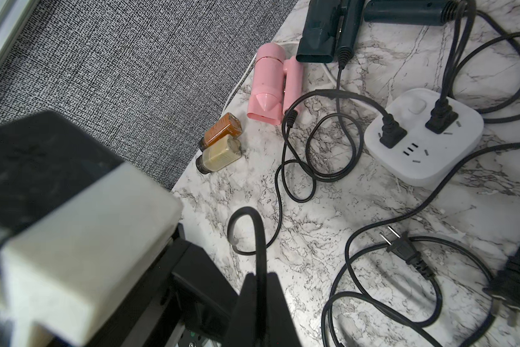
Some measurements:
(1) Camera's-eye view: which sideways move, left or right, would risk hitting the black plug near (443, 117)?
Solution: right
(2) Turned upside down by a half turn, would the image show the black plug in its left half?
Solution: yes
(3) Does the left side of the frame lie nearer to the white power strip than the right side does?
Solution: no
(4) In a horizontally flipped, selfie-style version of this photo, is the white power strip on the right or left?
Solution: left
